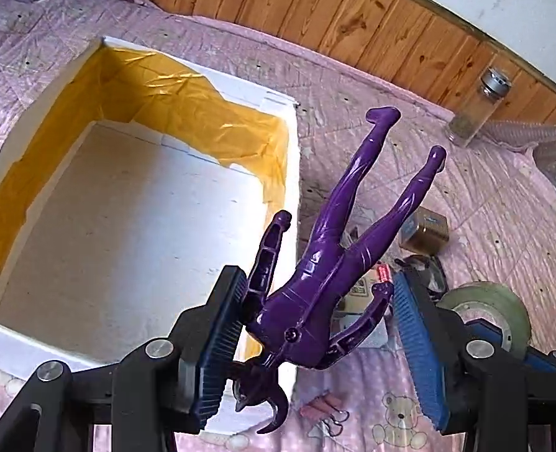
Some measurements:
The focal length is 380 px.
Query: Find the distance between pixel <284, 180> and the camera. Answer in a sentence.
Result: The camera is 340 millimetres from pixel <284, 180>.
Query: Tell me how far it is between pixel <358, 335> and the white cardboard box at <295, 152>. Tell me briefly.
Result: Estimated: 238 millimetres.
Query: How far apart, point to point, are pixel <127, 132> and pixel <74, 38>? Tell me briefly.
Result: Approximately 259 millimetres.
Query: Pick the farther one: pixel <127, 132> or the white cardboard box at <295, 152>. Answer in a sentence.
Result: Pixel <127, 132> is more distant.
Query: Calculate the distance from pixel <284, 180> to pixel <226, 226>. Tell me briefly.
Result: Close to 101 millimetres.
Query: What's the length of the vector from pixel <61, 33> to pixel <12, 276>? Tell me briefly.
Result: Looks like 439 millimetres.
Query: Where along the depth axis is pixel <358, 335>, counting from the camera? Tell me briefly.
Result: Somewhere near 112 millimetres.
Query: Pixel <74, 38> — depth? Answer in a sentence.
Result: Its depth is about 504 millimetres.
